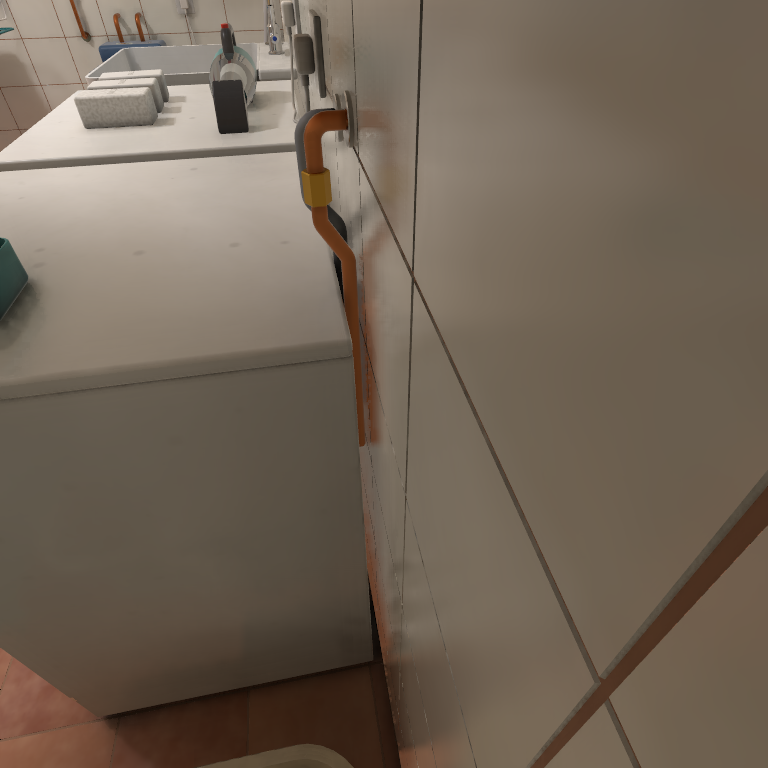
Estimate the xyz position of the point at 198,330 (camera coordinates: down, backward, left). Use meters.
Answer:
(-0.053, -0.487, 0.184)

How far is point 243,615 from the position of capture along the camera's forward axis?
2.604ft

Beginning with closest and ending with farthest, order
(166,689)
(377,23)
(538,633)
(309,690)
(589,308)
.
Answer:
(589,308) < (538,633) < (377,23) < (166,689) < (309,690)

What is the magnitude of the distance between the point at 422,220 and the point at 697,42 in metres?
0.165

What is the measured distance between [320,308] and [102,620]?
590mm

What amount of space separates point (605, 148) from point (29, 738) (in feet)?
4.382

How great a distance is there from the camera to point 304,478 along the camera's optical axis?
0.595 meters

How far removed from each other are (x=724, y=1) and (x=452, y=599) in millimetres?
268

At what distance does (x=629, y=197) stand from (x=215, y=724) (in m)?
1.180

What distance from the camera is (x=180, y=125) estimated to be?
3.425ft

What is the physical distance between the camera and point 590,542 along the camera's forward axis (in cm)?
11.4

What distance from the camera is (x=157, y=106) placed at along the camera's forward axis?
1.109 metres

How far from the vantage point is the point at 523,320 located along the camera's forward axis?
13.4cm

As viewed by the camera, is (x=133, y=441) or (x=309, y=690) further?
(x=309, y=690)

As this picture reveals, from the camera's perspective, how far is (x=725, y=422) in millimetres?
71

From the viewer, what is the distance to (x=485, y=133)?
14.3 cm

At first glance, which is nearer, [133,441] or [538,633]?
[538,633]

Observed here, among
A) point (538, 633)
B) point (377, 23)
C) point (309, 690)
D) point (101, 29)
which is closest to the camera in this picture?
point (538, 633)

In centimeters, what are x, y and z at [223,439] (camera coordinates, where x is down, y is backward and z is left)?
(5.9, -52.7, 17.2)

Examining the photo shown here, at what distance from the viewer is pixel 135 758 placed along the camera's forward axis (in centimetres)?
92.2

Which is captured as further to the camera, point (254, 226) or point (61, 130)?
point (61, 130)

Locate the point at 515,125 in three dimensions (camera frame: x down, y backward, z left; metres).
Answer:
(-0.065, -0.124, -0.033)

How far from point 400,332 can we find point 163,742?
41.00 inches
